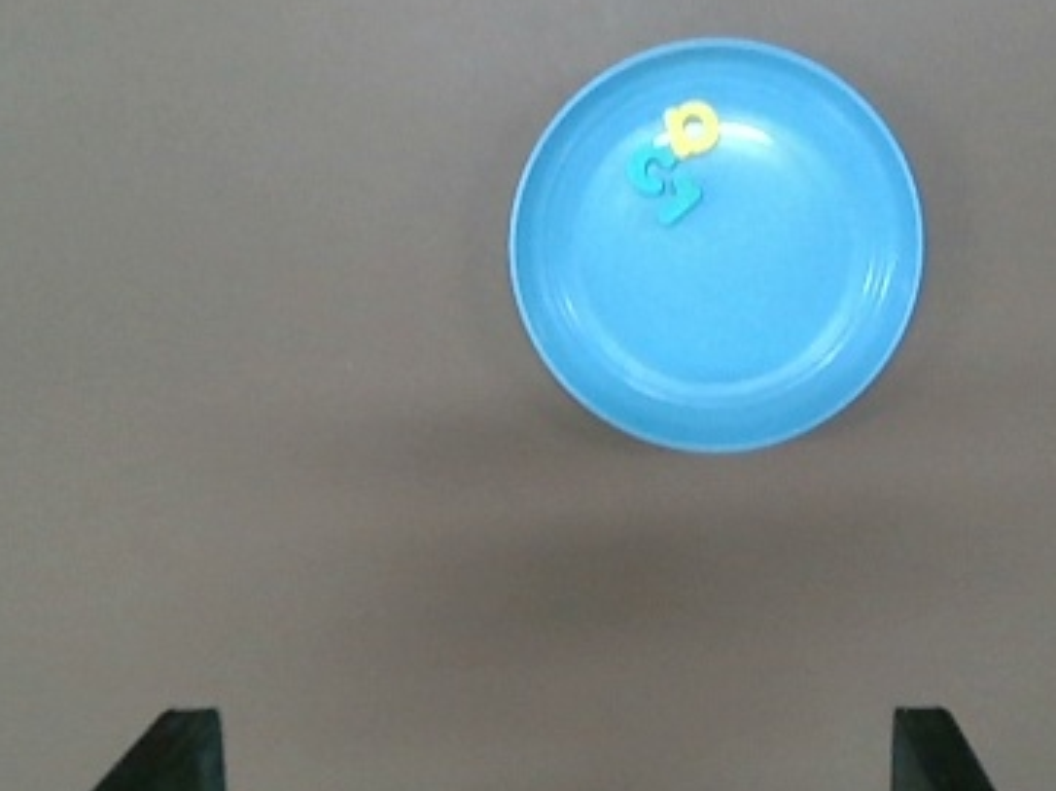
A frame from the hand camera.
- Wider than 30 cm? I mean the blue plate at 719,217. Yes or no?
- No
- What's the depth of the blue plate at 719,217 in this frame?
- Maybe 0.558 m.
